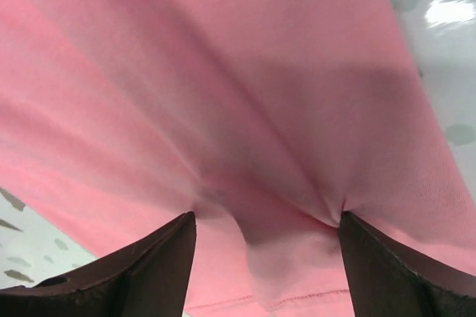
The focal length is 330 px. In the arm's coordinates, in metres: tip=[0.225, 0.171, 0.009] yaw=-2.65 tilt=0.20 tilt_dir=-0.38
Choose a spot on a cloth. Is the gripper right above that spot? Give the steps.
Cloth: at (257, 102)
Where the gripper would land: (267, 219)
Gap right in the image ≈ -0.003 m
Gap up in the image ≈ 0.057 m
Image right, in the arm's axes = (cos(yaw), sin(yaw)) = (cos(-2.65), sin(-2.65)) = (-0.882, -0.472)
Image up, in the arm's axes = (-sin(yaw), cos(yaw)) = (0.472, -0.882)
Move = gap right × image right + gap up × image up = -0.003 × (-0.882, -0.472) + 0.057 × (0.472, -0.882) = (0.030, -0.049) m
New position = tip + move = (0.225, 0.171) + (0.030, -0.049) = (0.255, 0.122) m
Distance to move = √(0.030² + (-0.049)²) = 0.057 m
Lined up (within 0.02 m)? 0.057 ≥ 0.02, so no
